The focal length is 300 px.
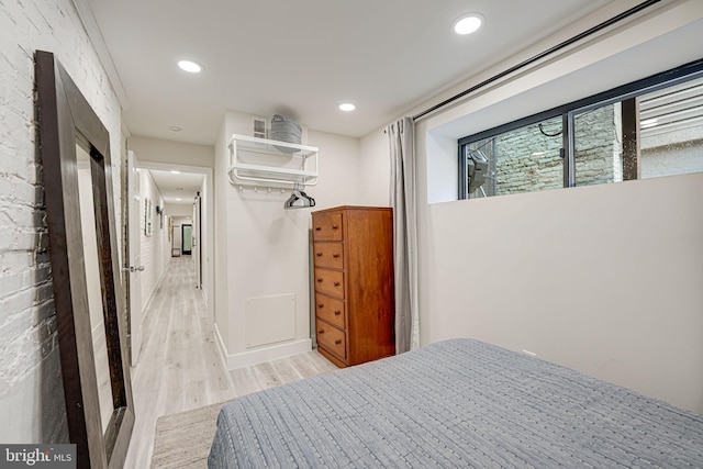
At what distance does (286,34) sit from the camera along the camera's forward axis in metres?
1.80

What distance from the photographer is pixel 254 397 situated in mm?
1164

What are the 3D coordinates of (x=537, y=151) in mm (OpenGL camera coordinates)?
(1465, 657, -2322)

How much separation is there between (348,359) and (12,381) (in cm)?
220

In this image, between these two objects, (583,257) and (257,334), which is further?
(257,334)

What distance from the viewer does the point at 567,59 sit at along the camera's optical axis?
175 cm

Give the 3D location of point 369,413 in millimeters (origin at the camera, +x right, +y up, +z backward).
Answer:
(63, -626, -1032)

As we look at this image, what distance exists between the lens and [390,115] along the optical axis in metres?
3.06

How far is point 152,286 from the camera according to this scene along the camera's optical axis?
601cm

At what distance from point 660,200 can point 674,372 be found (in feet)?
2.73

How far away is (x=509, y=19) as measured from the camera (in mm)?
1688

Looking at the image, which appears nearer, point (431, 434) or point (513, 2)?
point (431, 434)

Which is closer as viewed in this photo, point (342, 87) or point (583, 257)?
point (583, 257)

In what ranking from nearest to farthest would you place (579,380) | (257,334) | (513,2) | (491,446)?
(491,446) → (579,380) → (513,2) → (257,334)

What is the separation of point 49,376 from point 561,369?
6.56 feet

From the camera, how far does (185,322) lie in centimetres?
438

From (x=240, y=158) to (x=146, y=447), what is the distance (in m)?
2.33

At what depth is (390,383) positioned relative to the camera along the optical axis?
1.24 meters

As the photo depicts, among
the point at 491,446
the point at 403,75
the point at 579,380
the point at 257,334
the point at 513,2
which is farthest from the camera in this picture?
the point at 257,334

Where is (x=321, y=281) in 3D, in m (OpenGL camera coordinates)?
(-0.32, -0.50, -3.13)

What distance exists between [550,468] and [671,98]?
2.11m

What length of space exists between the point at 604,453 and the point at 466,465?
41 cm

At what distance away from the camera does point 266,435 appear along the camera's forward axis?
92 centimetres
